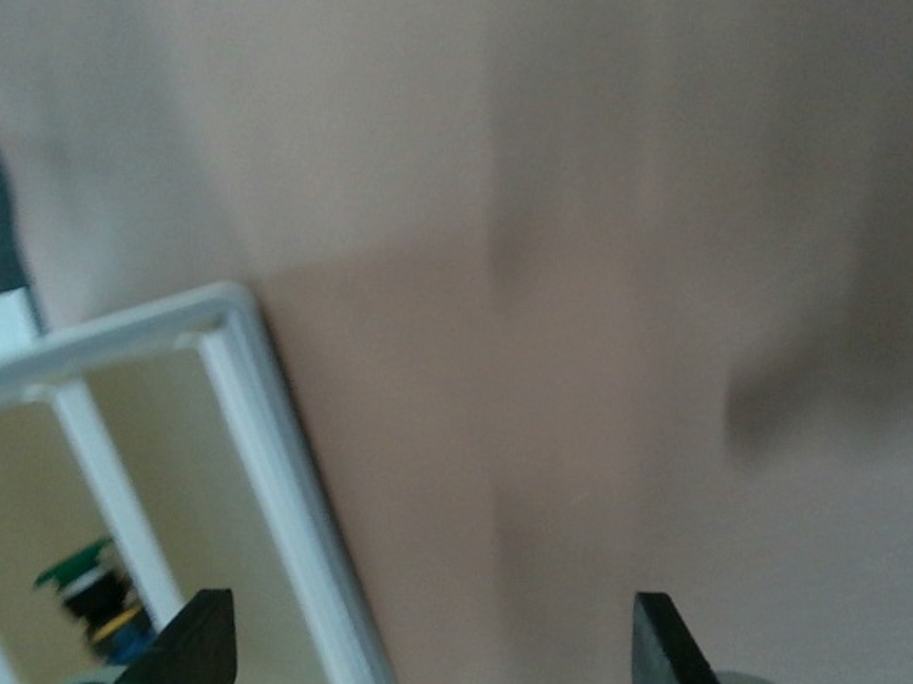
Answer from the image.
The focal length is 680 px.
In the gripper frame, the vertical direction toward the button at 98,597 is down.
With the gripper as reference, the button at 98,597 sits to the left.
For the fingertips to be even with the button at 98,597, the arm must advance 17.6 centimeters.
